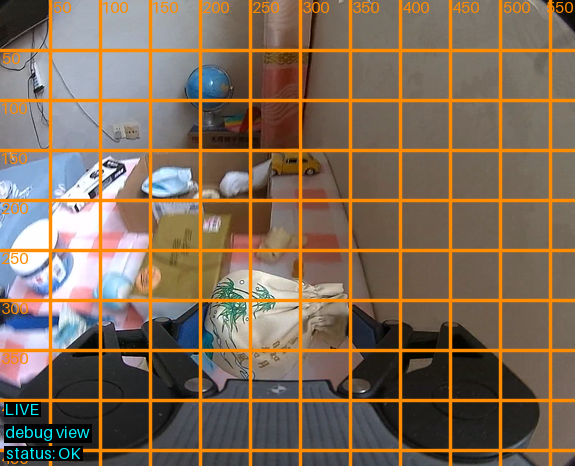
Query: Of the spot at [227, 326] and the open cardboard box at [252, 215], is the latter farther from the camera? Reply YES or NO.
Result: YES
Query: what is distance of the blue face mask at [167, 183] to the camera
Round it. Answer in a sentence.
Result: The blue face mask at [167, 183] sits about 40 centimetres away.
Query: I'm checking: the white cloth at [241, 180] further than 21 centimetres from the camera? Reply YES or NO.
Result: YES
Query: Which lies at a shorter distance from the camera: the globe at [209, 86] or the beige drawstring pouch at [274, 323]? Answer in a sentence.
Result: It looks like the beige drawstring pouch is nearer.
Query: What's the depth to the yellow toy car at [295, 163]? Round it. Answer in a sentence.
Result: The camera is 49 centimetres from the yellow toy car at [295, 163].
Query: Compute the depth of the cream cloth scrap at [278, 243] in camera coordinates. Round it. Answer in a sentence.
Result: The cream cloth scrap at [278, 243] sits about 34 centimetres away.
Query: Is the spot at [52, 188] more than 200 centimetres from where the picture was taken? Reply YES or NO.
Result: NO
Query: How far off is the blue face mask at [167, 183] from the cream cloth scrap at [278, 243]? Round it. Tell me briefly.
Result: Looks like 21 centimetres.
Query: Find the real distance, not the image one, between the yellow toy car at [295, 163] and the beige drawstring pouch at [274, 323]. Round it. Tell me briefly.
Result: Close to 42 centimetres.
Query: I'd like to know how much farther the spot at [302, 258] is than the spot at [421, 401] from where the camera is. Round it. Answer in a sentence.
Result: The spot at [302, 258] sits 32 centimetres further back.
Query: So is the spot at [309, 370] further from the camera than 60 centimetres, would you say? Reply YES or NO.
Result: NO
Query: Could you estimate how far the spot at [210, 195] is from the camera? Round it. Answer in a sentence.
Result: The depth is 44 centimetres.
